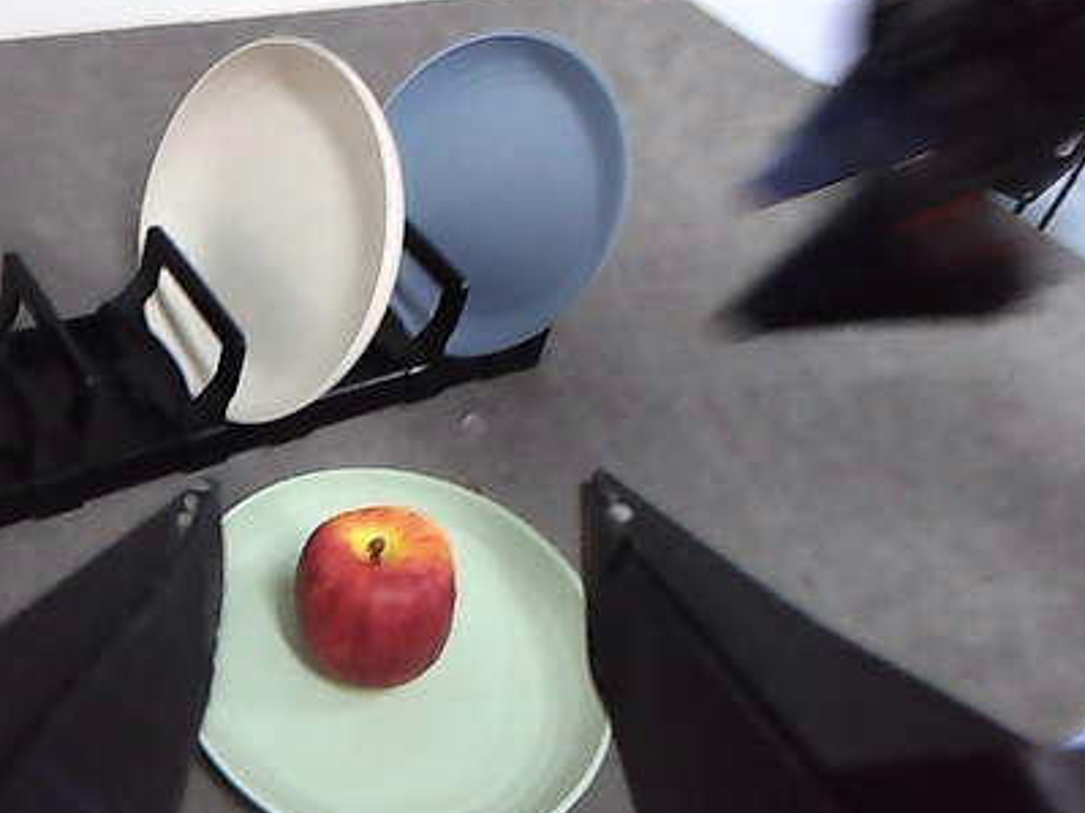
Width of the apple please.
6.8 cm
